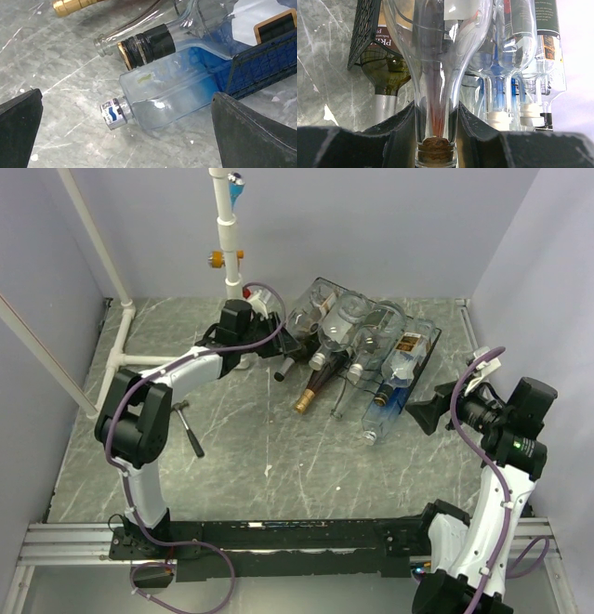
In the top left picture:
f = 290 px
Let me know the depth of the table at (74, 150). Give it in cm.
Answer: The table at (74, 150) sits about 40.2 centimeters away.
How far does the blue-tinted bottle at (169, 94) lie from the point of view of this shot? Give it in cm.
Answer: Looks like 32.8 centimeters.
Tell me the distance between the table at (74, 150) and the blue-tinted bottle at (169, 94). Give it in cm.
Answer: Just about 16.5 centimeters.
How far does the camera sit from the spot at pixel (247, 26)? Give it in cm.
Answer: It's 25.4 centimeters away.
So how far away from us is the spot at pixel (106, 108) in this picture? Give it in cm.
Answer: Somewhere near 34.2 centimeters.
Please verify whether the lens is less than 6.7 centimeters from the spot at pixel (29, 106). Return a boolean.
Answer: False
